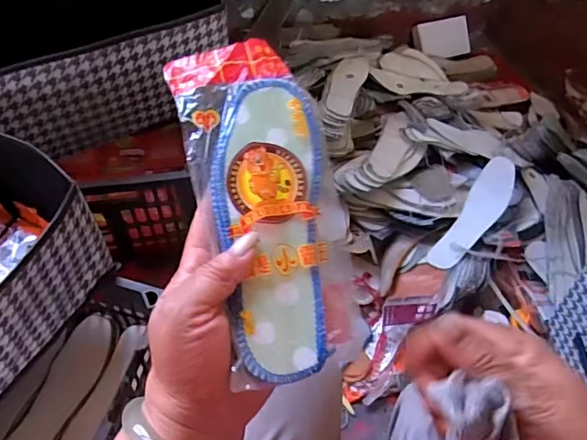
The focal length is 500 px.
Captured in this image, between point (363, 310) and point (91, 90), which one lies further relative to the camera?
point (363, 310)

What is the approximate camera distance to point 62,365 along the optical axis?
0.681 m

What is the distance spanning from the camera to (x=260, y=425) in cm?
39.0

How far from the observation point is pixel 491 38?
156.9 centimetres

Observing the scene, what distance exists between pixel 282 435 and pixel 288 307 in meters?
0.156

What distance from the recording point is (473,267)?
87.0 cm

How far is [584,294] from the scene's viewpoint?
693 millimetres

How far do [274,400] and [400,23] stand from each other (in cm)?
130.7

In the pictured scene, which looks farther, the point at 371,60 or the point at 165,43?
the point at 371,60

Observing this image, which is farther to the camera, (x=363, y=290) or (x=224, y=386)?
(x=363, y=290)

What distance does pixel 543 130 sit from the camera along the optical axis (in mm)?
1010

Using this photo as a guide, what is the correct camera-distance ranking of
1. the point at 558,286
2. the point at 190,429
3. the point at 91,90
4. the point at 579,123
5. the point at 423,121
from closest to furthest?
the point at 190,429, the point at 91,90, the point at 558,286, the point at 423,121, the point at 579,123

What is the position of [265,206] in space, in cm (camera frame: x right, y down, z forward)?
(-1.7, -0.8, 29.0)

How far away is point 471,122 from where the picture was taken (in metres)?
1.120

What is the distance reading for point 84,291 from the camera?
61.9 centimetres

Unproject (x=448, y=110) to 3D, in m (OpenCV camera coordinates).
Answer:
(0.338, -0.239, 1.107)

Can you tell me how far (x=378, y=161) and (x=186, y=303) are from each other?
2.460 feet

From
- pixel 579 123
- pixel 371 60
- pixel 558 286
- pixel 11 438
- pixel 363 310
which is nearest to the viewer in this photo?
pixel 11 438

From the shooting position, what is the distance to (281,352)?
0.905 ft

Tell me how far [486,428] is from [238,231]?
16.1 centimetres

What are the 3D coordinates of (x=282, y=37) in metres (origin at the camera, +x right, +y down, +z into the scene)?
(-0.028, -0.460, 1.253)

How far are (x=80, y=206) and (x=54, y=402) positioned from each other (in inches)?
12.06

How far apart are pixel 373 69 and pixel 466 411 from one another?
100.0 centimetres
